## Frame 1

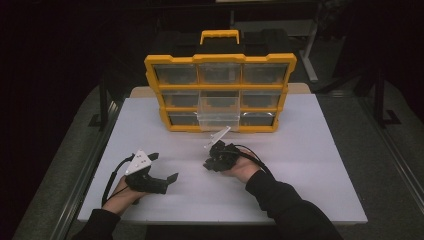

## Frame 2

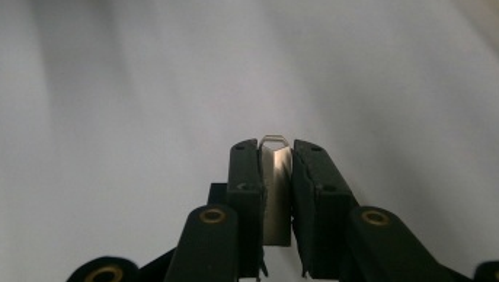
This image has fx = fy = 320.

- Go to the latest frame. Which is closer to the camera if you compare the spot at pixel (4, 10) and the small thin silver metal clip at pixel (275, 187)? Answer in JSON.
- {"result": "small thin silver metal clip at pixel (275, 187)"}
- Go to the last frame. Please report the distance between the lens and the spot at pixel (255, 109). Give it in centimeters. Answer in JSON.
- {"result_cm": 14.6}
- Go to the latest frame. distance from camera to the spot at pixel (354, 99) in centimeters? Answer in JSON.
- {"result_cm": 14.5}
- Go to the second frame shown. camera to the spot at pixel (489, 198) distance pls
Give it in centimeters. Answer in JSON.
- {"result_cm": 12.6}
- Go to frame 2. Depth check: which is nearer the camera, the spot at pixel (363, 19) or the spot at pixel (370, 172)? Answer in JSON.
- {"result": "spot at pixel (370, 172)"}
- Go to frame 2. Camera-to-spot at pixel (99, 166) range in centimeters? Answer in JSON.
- {"result_cm": 14.1}
